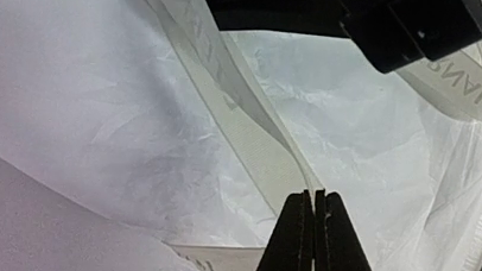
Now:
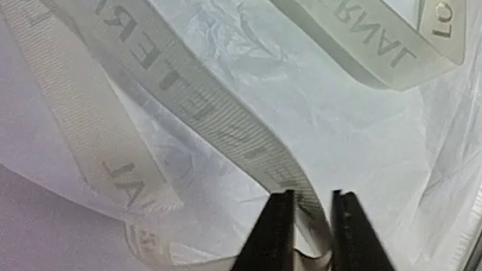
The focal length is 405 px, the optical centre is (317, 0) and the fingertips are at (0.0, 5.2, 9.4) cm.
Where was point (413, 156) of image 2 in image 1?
[418, 182]
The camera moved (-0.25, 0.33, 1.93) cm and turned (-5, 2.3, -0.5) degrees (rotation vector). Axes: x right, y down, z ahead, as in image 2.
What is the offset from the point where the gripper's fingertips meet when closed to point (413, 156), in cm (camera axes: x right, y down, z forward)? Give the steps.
Match in image 1: (418, 182)
Lens distortion: too large to triangulate
Depth ~ 16.6 cm
Right of the camera ~ 4.2 cm
Down from the camera ~ 6.8 cm
From the fingertips = (right, down, depth) - fingertips = (4.2, 6.8, 16.6) - (0.0, 5.2, 9.4) = (4.2, 1.6, 7.2) cm
Between the fingers? no
